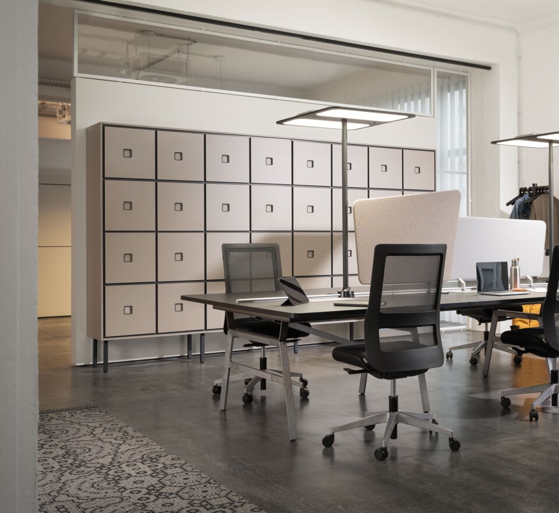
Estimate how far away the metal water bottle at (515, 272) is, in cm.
460.5
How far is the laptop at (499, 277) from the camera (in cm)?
446.5
